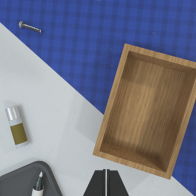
To line the gripper up with the marker, it should move 10.5 centimetres left and 12.7 centimetres down.
Measured sideways from the fingers, the position of the bolt is 13.1 centimetres left.
Aligning the fingers with the bolt, as seen in the wrist camera, takes a vertical move of 11.1 centimetres up.
The approach depth from the fingertips to the bolt is about 18.7 centimetres.
Taken left-right from the claw, the battery is located 14.0 centimetres left.
